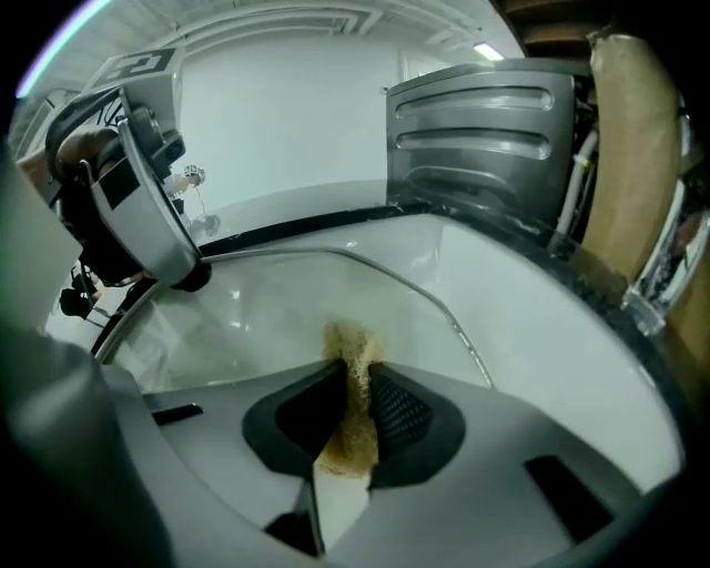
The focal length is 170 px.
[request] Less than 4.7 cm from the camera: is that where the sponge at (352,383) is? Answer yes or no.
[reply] no
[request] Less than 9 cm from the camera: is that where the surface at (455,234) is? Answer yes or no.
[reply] no
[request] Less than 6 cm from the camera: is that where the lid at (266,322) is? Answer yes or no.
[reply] no
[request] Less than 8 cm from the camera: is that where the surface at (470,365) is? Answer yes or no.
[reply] no
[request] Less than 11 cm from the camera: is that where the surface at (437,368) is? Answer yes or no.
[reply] no
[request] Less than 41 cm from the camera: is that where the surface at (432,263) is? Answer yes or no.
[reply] yes
